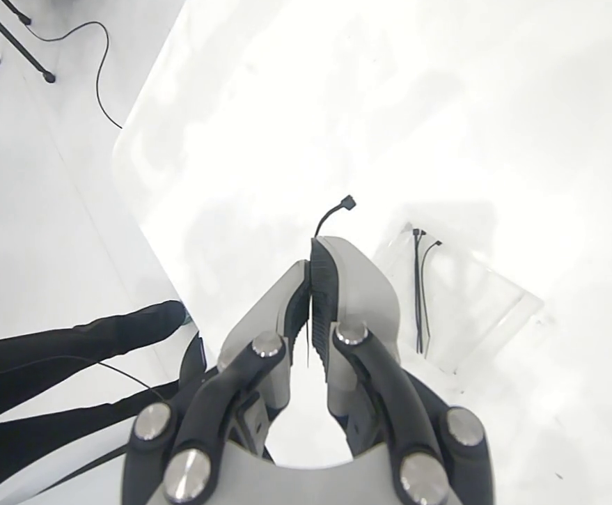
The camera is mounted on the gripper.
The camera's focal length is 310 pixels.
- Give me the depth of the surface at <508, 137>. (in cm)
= 21.0
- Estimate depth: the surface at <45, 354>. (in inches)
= 30.5
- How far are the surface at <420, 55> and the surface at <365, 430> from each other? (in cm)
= 26.2
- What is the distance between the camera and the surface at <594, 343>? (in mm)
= 191
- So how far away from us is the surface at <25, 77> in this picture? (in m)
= 2.055
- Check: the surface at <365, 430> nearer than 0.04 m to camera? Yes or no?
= No
